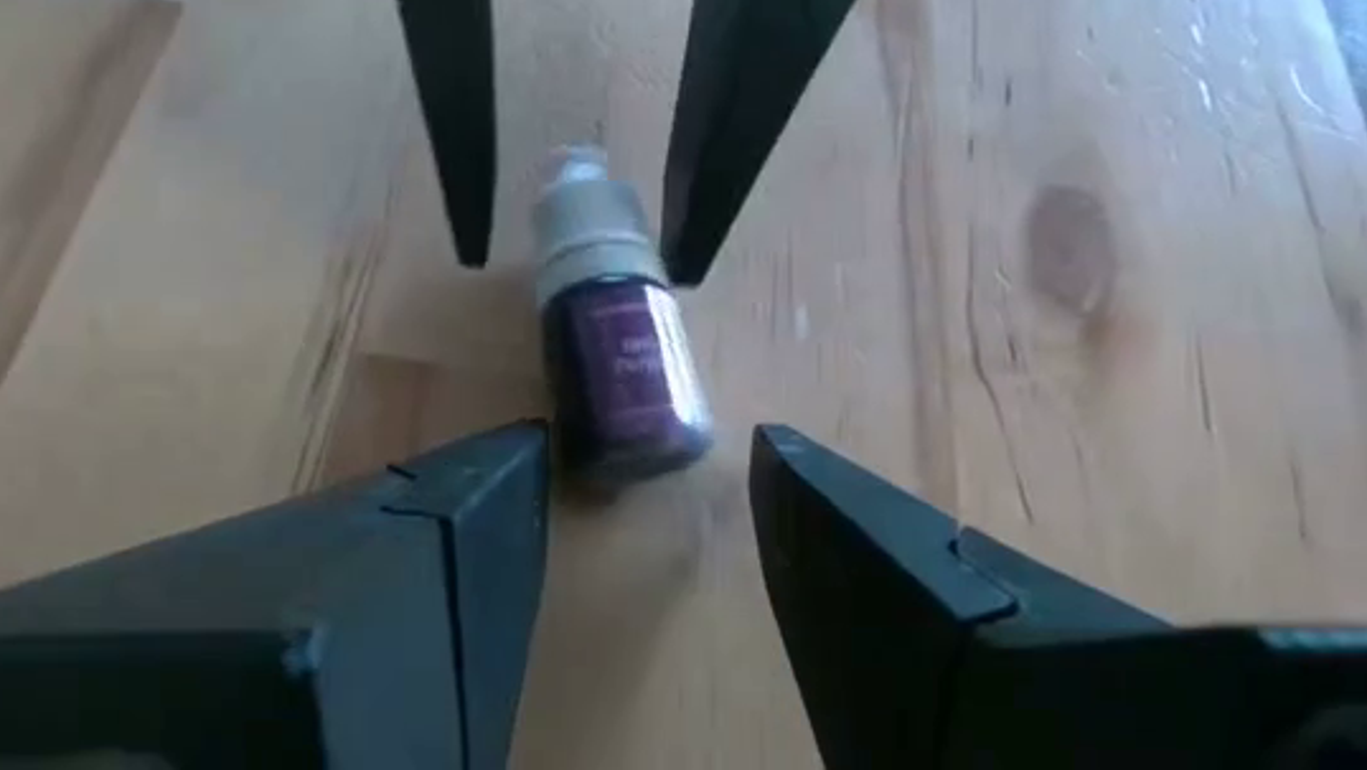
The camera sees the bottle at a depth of 4 inches.
